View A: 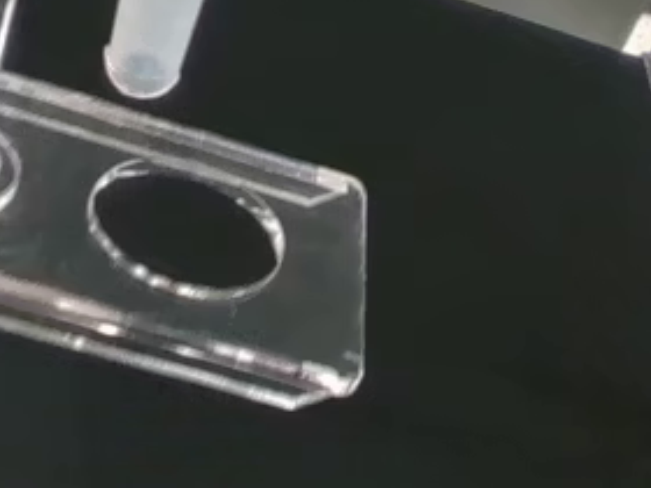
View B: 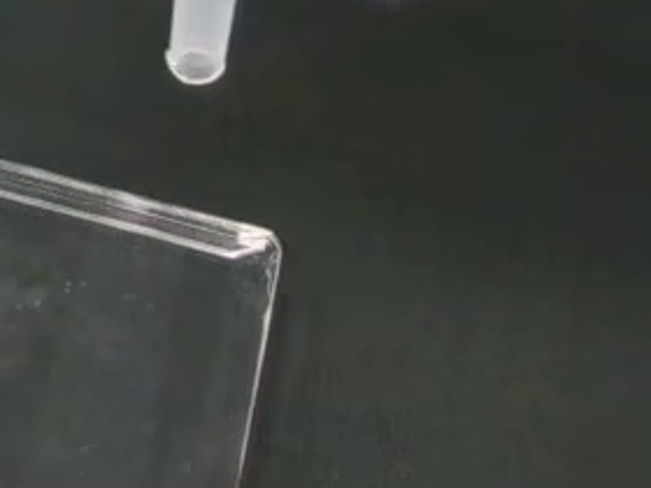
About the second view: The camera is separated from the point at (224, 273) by 36.5 centimetres.
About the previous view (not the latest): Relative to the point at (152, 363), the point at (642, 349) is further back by 37.4 centimetres.
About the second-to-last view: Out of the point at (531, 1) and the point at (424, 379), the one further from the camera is the point at (531, 1).
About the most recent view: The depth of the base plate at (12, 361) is 33.5 centimetres.
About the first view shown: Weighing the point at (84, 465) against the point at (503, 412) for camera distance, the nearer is the point at (84, 465).
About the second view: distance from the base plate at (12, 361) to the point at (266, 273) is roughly 7.1 centimetres
